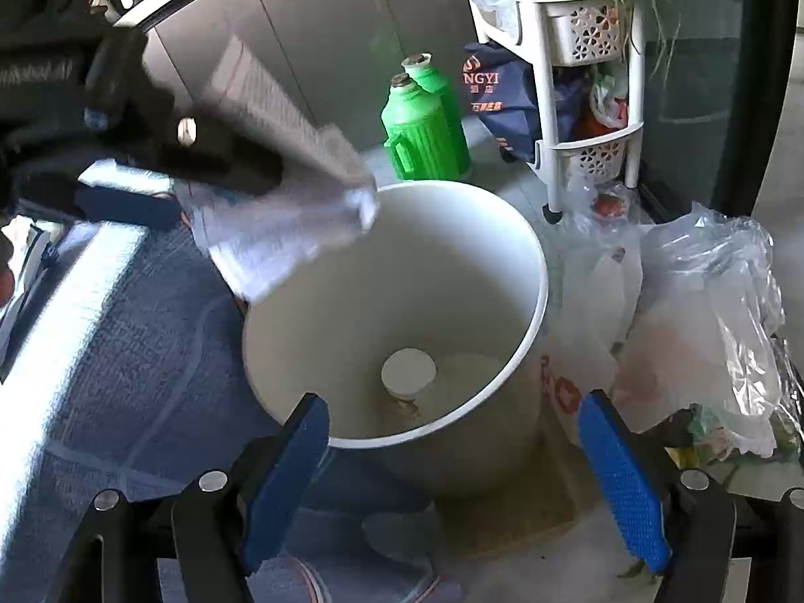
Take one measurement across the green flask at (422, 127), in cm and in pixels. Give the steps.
Actual size ≈ 12.5 cm
Opposite edges: (387, 136), (446, 122)
Apparent size = sqrt((446 - 387)^2 + (136 - 122)^2) = 61 px
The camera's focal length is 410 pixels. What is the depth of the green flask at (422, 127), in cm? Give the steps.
Depth = focal length * actual size / apparent size = 410 * 12.5 / 61 = 84.0 cm
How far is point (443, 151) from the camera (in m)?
0.848
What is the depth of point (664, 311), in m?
0.553
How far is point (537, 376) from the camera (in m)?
0.247
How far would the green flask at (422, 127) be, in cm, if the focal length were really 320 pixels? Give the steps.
Depth = focal length * actual size / apparent size = 320 * 12.5 / 61 = 65.6 cm
